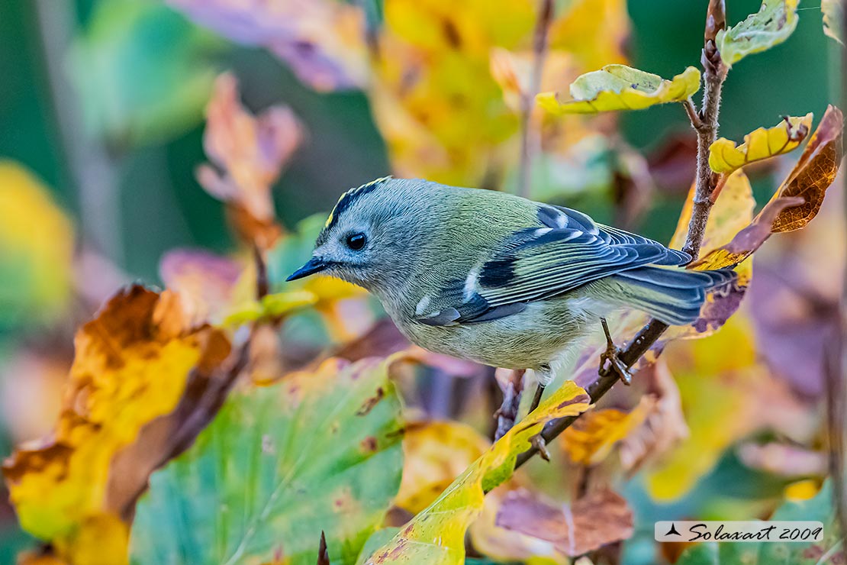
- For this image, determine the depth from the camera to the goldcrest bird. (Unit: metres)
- ~0.267 meters
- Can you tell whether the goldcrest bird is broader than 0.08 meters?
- no
